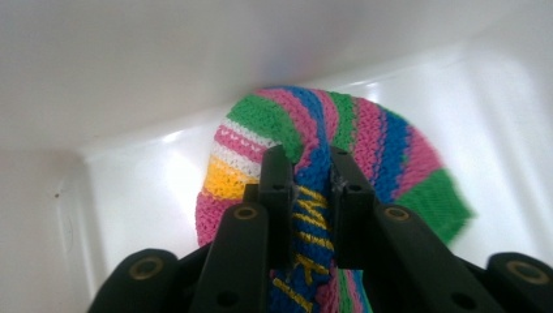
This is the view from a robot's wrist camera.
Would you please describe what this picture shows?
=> A dark two-fingered gripper is positioned over a colourful striped knitted item in a white container.
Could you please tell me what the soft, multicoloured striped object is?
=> It looks like a knitted item made of colourful striped fabric.
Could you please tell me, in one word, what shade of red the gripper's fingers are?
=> Black
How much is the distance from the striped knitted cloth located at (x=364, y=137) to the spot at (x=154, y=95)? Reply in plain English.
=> A straight line from the striped knitted cloth located at (x=364, y=137) to the spot at (x=154, y=95) would be 9.2cm long.
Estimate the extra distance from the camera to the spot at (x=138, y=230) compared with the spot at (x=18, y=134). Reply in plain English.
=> From the viewpoint, the spot at (x=138, y=230) is farther than the spot at (x=18, y=134) by approximately 3.3cm.
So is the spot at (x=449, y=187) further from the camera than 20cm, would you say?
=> no
